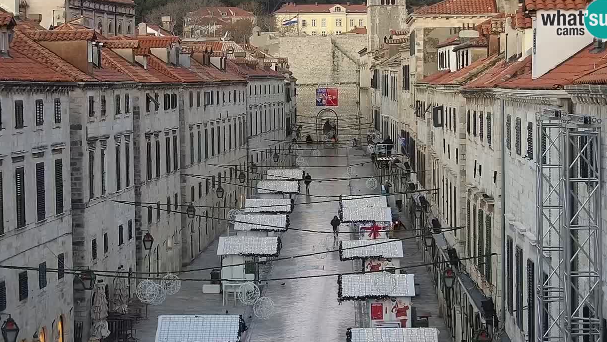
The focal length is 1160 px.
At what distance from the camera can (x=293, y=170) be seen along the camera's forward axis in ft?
234

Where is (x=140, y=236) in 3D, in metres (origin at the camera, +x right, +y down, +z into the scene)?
(-6.15, 2.47, 43.90)

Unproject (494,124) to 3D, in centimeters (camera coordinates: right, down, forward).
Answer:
(480, -118, 2920)

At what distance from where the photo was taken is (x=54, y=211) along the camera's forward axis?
32817 mm

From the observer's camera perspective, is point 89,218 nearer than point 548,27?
No

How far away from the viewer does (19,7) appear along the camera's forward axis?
72.3 metres

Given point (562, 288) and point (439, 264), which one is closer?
point (562, 288)

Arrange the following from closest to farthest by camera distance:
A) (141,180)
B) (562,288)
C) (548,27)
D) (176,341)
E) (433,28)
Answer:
(562,288), (548,27), (176,341), (141,180), (433,28)

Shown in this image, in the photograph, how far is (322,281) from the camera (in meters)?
48.6

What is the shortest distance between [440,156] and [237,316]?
1646 centimetres

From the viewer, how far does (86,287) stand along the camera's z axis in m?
30.7

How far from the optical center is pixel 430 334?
26.6 m

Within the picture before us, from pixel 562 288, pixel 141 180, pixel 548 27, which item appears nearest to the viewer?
pixel 562 288

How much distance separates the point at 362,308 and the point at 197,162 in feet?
58.8

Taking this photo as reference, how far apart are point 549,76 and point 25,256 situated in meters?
14.9

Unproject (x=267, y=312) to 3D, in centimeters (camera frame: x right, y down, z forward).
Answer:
(-127, 502, 4112)

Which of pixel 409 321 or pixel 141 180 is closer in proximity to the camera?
pixel 409 321

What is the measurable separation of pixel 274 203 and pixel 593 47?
3587 centimetres

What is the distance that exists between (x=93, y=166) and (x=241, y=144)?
3780 cm

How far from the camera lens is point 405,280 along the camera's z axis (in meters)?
34.3

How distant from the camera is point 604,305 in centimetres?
1605

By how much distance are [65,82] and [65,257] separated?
5098 mm

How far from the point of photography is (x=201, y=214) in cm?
5777
